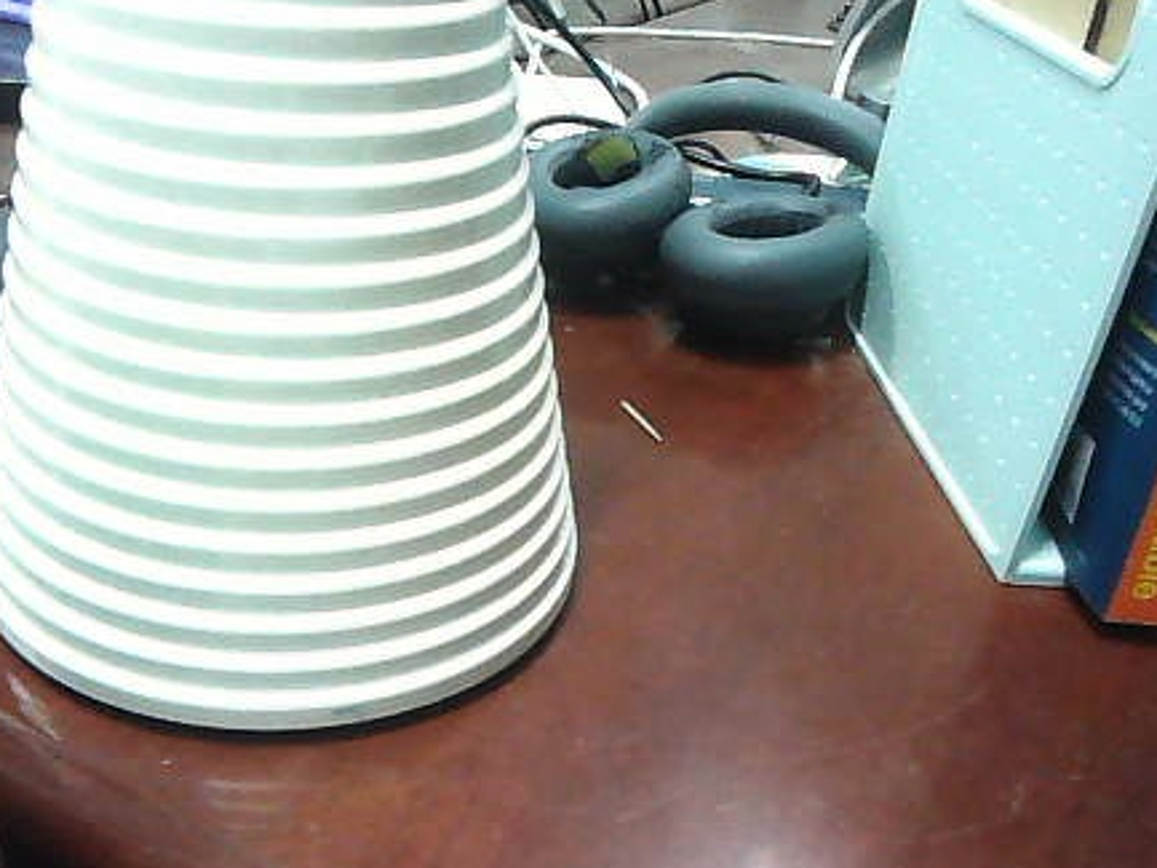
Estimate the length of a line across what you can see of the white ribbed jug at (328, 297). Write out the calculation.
Physical size ~ 12.7 cm
Endpoints: (1, 297), (541, 297)
Apparent size = 541 - 1 = 540 px
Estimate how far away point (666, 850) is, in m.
0.275
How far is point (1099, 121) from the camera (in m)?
0.331
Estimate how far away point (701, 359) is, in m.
0.488
